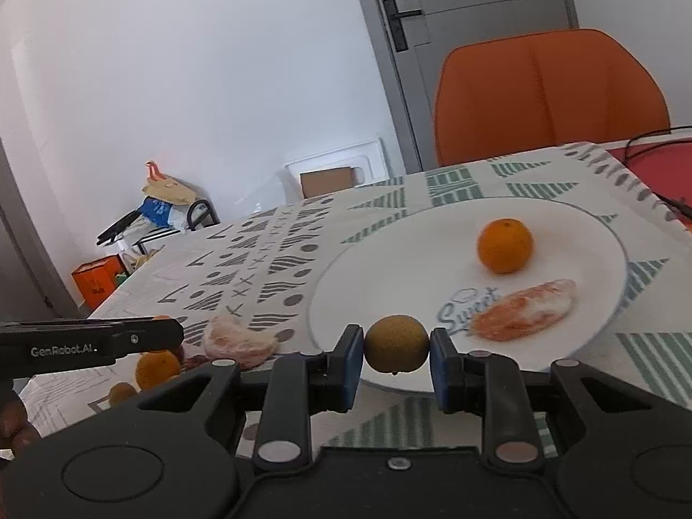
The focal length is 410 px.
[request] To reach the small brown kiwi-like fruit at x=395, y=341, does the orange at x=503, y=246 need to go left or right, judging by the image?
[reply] left
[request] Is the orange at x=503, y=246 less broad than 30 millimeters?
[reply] no
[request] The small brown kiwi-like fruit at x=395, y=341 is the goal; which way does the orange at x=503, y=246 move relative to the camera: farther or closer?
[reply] closer
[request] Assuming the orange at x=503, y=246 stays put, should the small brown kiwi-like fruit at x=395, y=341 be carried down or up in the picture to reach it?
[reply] up
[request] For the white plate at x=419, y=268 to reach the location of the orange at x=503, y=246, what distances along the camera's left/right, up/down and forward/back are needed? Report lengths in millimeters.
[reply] right 58, up 18 and back 37
